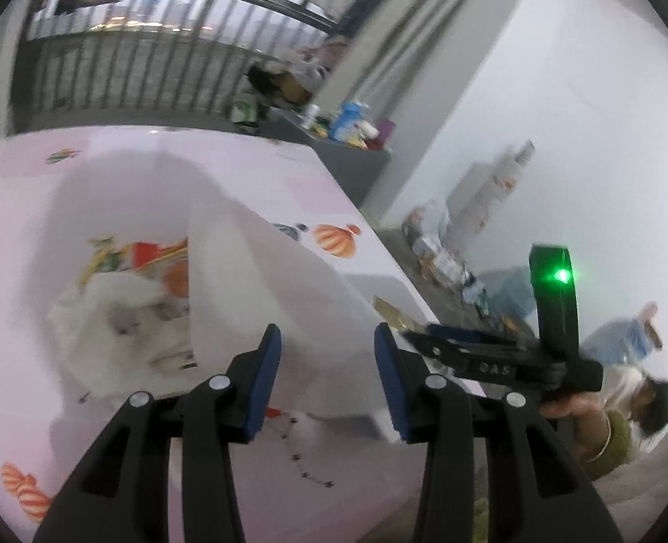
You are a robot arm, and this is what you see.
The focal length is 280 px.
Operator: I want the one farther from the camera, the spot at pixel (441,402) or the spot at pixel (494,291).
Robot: the spot at pixel (494,291)
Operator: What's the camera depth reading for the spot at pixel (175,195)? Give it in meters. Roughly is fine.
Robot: 0.3 m
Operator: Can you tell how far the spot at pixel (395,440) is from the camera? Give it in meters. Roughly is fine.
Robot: 0.2 m
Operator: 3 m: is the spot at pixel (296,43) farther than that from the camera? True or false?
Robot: false
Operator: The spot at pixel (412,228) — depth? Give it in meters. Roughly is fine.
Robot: 1.7 m
